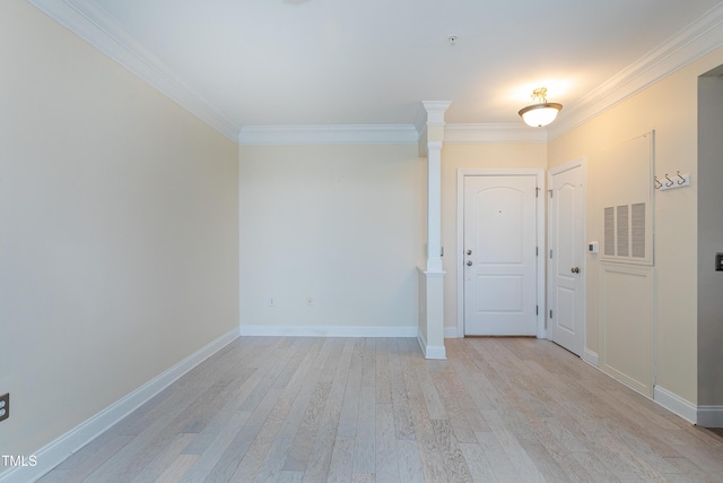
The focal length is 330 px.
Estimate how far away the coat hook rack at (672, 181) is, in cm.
236.7
